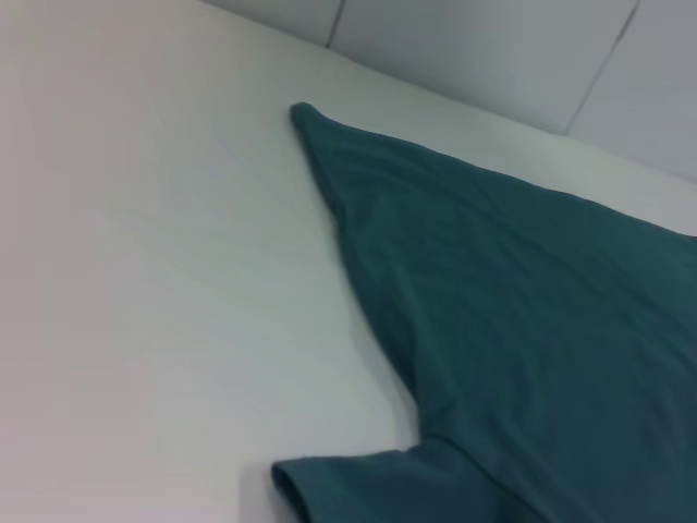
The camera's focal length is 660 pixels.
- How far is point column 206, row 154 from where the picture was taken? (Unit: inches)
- 18.8 in, roughly.
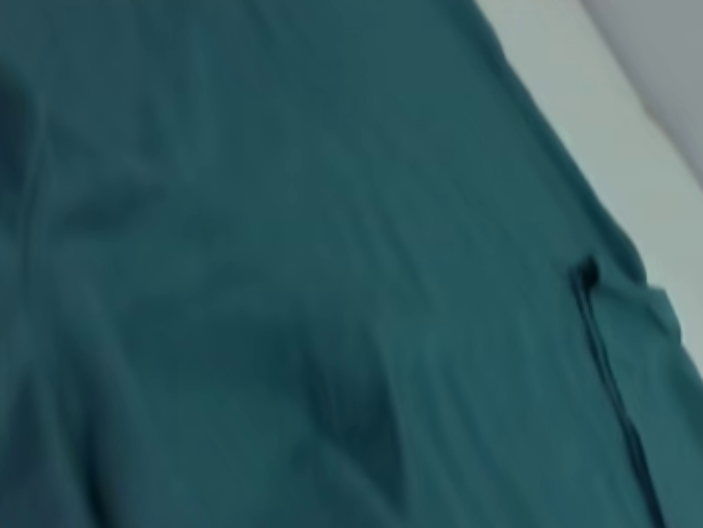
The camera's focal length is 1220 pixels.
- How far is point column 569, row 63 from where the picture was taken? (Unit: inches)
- 34.1 in, roughly.
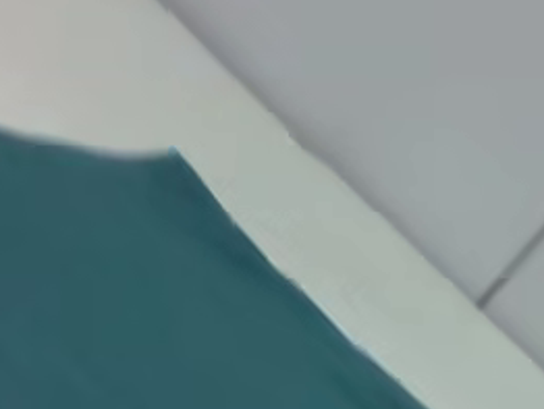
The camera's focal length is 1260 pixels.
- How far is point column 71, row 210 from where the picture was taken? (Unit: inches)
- 22.1 in, roughly.
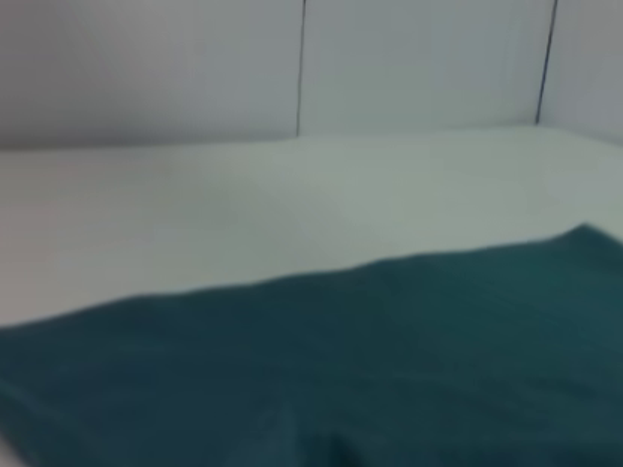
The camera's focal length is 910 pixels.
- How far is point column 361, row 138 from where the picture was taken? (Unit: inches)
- 43.2 in, roughly.
